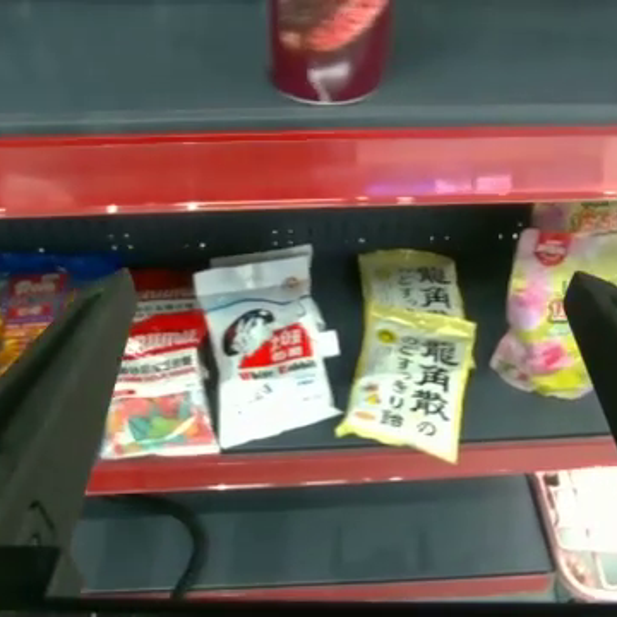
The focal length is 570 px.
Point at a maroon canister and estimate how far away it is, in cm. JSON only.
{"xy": [328, 33], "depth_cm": 27.0}
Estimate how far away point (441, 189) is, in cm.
30.5
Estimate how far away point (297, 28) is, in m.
0.275
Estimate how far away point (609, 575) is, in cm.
91.5
